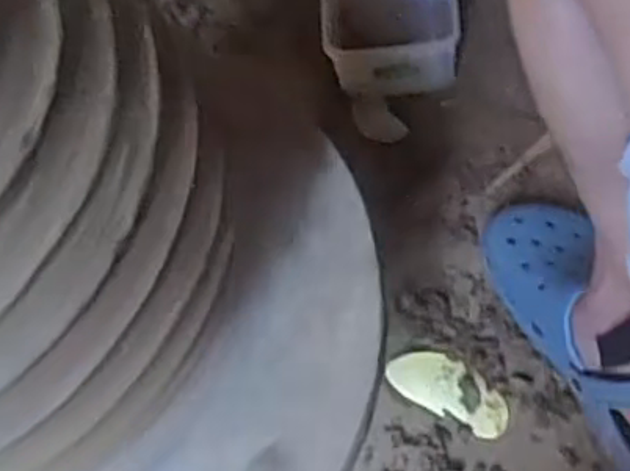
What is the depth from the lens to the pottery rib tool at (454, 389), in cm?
77.2
